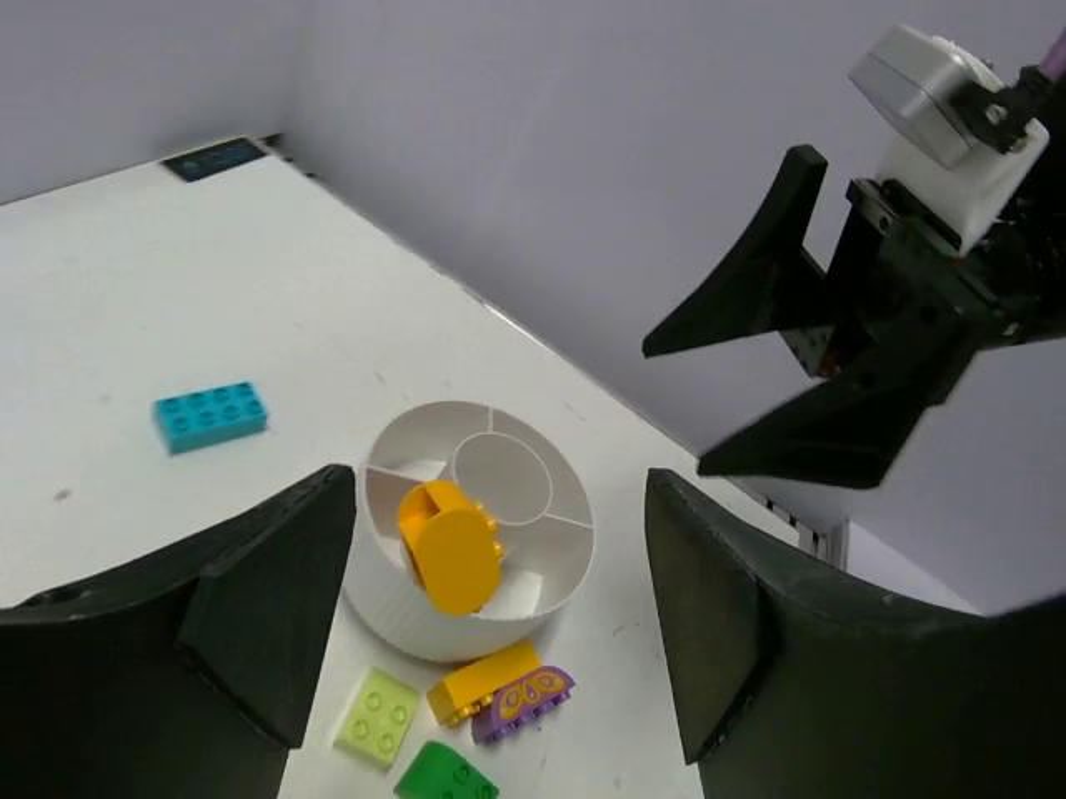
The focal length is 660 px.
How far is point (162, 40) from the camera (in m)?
0.510
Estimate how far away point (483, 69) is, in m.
0.596
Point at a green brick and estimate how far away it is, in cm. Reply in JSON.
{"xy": [375, 724], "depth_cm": 35.4}
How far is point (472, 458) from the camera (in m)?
0.392
